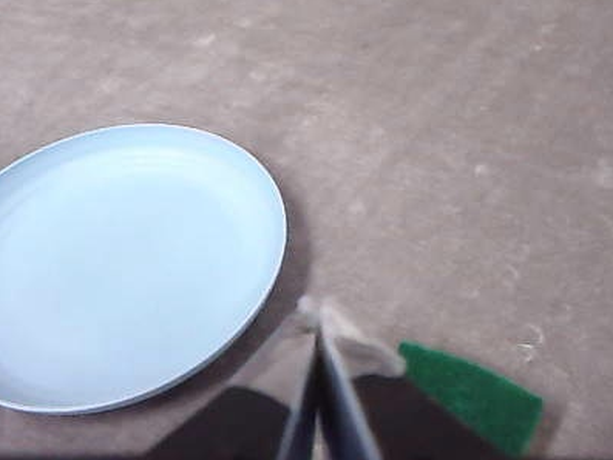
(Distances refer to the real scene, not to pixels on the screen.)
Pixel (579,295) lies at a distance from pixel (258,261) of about seventeen centimetres.
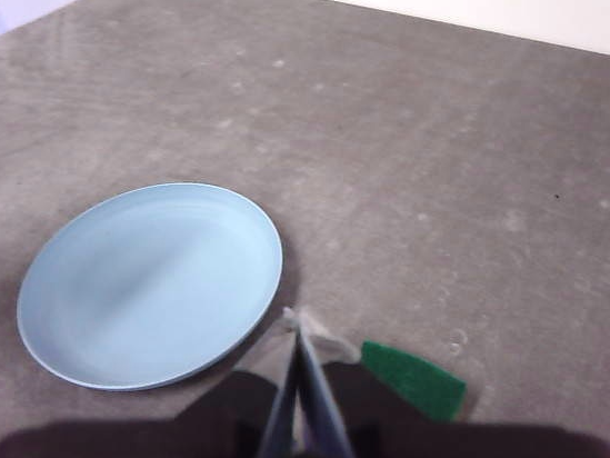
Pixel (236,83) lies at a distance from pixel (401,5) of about twenty-eight centimetres.
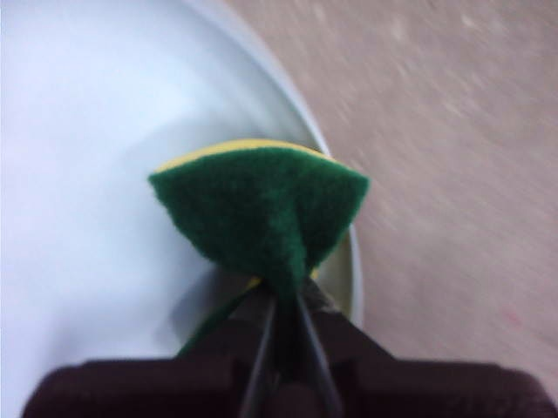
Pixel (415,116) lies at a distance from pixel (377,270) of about fourteen centimetres.
